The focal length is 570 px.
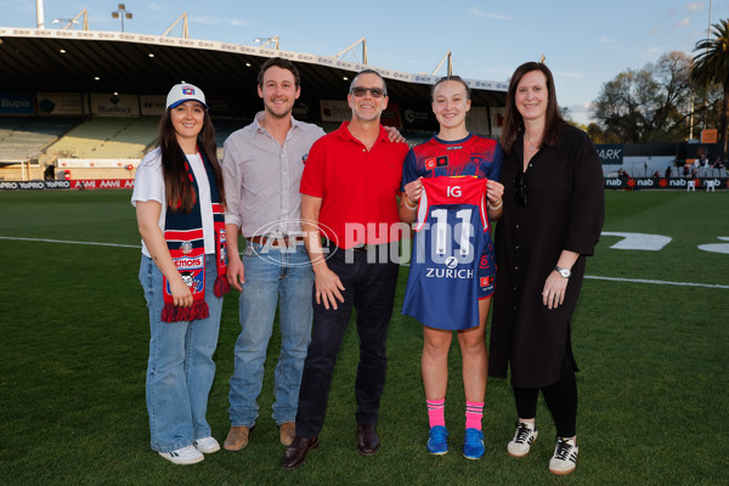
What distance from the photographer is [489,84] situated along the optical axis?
133 feet

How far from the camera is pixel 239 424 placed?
134 inches

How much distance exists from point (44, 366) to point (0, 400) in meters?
0.68

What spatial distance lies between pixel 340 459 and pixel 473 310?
112 centimetres

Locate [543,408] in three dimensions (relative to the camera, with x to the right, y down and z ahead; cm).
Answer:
(123, 114, 390)

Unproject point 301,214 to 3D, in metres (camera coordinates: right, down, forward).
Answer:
(-0.34, -0.16, 3.13)

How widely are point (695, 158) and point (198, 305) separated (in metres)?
48.3

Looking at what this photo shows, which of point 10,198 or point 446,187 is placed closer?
point 446,187

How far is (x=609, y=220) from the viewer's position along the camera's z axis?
16.1 metres

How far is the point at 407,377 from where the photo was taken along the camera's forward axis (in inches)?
174

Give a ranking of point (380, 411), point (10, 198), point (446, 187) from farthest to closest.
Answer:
point (10, 198), point (380, 411), point (446, 187)

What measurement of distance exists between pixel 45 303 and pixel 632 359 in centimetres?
634

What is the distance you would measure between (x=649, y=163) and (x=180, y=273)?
48268 millimetres

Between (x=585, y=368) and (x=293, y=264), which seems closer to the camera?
(x=293, y=264)

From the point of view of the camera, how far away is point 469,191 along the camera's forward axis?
293 cm

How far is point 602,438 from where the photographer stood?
11.1 feet

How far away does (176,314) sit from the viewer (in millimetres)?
2975

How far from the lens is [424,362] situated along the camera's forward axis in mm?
3320

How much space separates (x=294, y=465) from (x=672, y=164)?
4834 centimetres

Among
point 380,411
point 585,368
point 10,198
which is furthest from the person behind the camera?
point 10,198

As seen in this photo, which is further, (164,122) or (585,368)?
(585,368)

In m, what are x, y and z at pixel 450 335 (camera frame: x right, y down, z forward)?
(0.49, 0.54, 3.29)

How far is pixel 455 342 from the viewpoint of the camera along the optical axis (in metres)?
5.35
